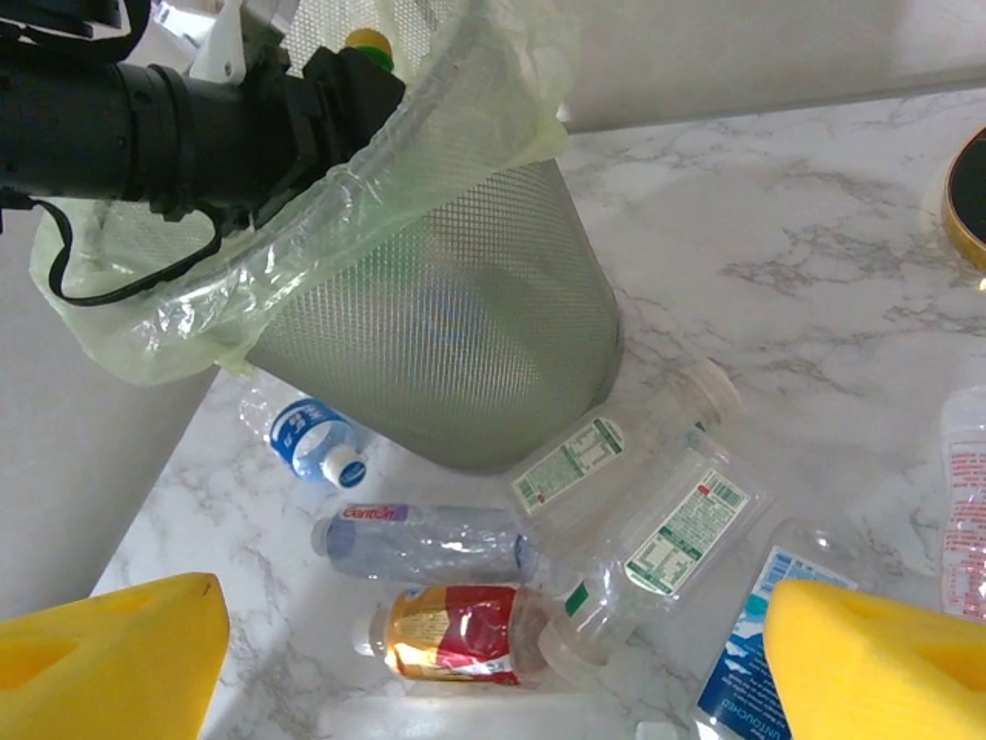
Compute the distance along the gripper's forward axis from the finger tips to the blue-capped bottle at pixel (310, 435). [centimetres] Leave out the unit.
Answer: 36.9
Alignment to the blue label at pixel (741, 700), two components please: lateral and vertical. [centimetres] Leave out the unit. Use signs: + is right and up.
Answer: [11.6, -18.7]
What's the approach-axis offset to the blue label at pixel (741, 700) from the fingertips (centimetres)? Leave out the unit.
Answer: 12.6
Q: lateral offset of the blue-capped bottle at pixel (310, 435) from the end effector's fingertips. [centimetres] Leave out the unit. Count right as positive.
Answer: -15.7
